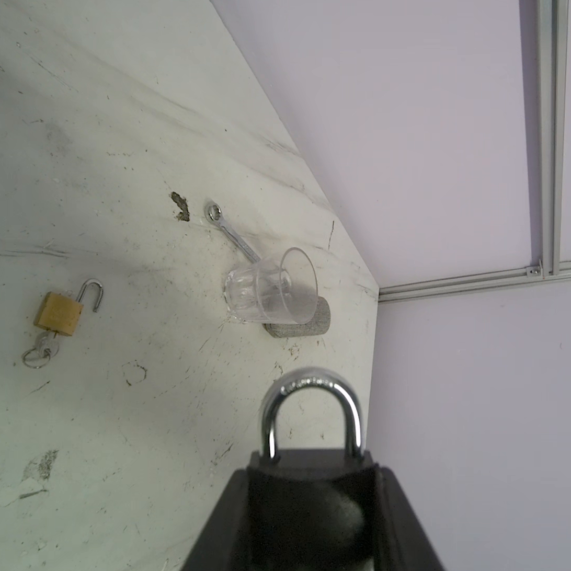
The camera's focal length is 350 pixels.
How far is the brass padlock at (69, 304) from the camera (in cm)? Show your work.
Physical span ≈ 5.4 cm
Opposite edges: (43, 329), (96, 279)
Span in the image = √((96 − 43)² + (329 − 279)²) = 73 px
Depth = focal length × physical span ÷ span in the image = 350 × 5.4 ÷ 73 = 25.9 cm
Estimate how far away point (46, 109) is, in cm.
27.8
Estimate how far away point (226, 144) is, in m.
0.462
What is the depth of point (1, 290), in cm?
24.1
